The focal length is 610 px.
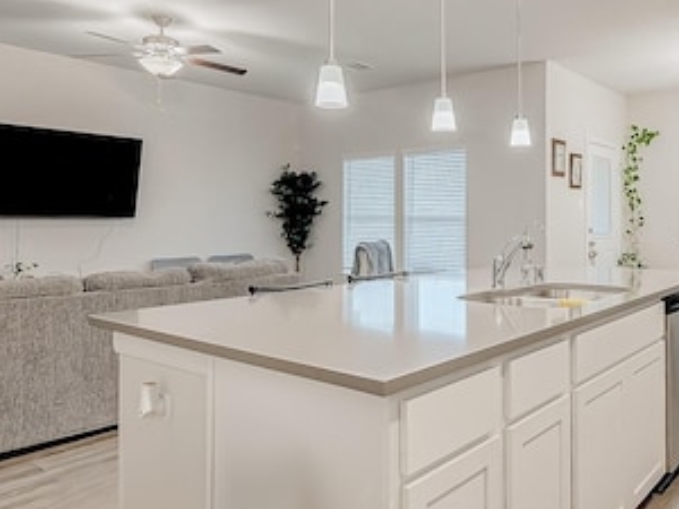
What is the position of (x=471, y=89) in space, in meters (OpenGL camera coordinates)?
(1.36, 1.69, -5.91)

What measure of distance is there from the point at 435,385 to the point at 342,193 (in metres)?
6.23

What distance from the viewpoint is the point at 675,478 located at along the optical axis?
266cm

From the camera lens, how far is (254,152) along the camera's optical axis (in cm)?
760

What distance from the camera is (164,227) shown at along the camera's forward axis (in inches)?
273

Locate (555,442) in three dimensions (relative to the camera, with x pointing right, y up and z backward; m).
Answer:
(0.66, -0.56, -1.77)

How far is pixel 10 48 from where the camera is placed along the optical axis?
19.5ft

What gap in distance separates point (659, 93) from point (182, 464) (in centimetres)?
663

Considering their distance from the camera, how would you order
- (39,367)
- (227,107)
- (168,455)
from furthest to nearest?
(227,107), (39,367), (168,455)

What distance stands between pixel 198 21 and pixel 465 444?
4226mm

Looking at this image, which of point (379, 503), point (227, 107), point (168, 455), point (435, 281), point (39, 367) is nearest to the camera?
point (379, 503)

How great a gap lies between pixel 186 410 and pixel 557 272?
2292 mm

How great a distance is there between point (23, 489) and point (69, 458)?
365 millimetres

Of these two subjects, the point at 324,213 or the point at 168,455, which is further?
the point at 324,213

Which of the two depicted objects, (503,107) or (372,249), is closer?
(372,249)

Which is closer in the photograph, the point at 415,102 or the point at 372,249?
the point at 372,249

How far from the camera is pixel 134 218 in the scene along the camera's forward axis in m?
6.71

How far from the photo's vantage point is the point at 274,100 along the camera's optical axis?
7.71 meters

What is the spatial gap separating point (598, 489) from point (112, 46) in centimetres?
541

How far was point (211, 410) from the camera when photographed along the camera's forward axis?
63.2 inches

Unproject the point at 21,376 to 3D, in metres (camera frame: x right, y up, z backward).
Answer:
(-1.55, -0.60, -3.56)

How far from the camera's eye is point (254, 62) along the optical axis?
591cm

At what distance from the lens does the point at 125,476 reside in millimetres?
1912
